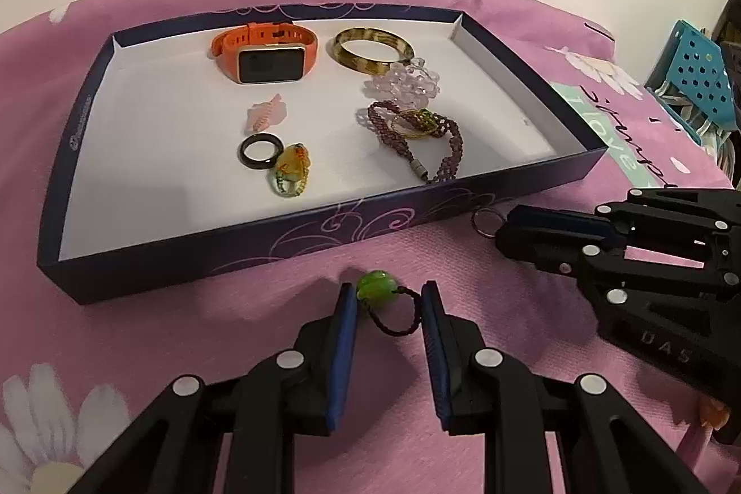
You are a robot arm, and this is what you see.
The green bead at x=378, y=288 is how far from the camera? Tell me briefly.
The green bead at x=378, y=288 appears at a camera distance of 123 millimeters.

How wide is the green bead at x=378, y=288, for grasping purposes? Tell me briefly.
Edge to edge, the green bead at x=378, y=288 spans 14 millimeters.

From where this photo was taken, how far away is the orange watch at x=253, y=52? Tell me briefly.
Measured from the camera, the orange watch at x=253, y=52 is 181 millimeters away.

